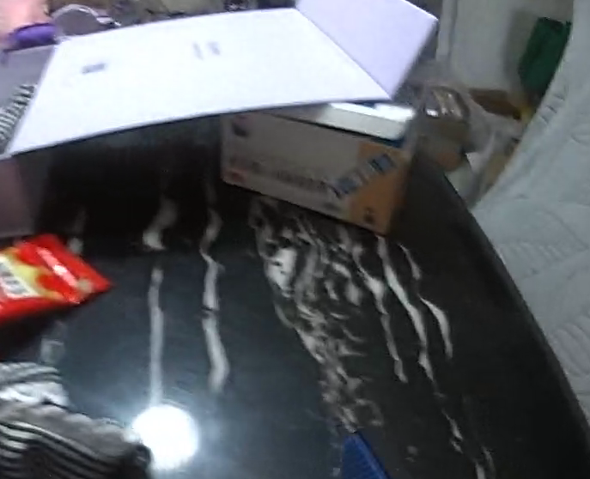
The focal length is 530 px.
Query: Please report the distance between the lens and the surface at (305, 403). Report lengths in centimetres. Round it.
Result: approximately 23 cm
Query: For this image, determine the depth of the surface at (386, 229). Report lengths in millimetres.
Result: approximately 329 mm
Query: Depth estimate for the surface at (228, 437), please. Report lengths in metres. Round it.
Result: approximately 0.21 m
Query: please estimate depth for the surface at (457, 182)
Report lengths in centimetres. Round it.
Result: approximately 165 cm
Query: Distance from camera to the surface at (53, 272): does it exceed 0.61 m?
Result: no
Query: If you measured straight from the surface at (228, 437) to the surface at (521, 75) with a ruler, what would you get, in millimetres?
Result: approximately 2220 mm
